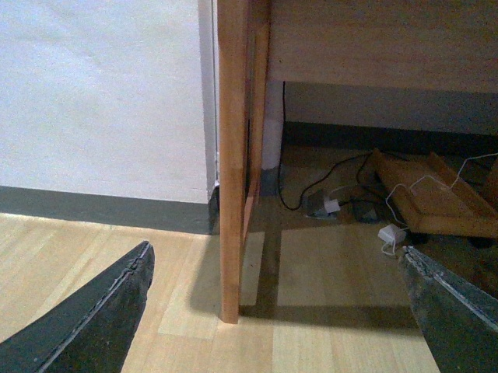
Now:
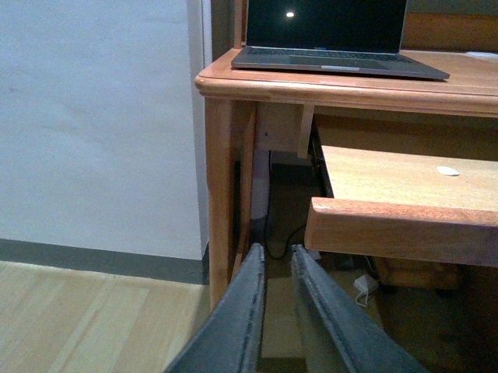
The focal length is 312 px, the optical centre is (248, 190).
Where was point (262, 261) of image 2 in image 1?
on the gripper
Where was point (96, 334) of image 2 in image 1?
hidden
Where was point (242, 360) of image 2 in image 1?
on the gripper
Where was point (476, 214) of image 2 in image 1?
out of view
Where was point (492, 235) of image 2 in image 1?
out of view
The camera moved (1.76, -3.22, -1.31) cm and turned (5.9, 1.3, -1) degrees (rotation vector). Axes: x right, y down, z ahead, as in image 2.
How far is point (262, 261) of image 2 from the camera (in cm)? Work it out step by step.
Match in image 1: it moves with the camera, so can't triangulate
Depth by eye ~ 8.9 cm
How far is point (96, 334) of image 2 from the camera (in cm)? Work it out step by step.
Match in image 1: hidden, so can't triangulate
Depth by eye ~ 86.0 cm
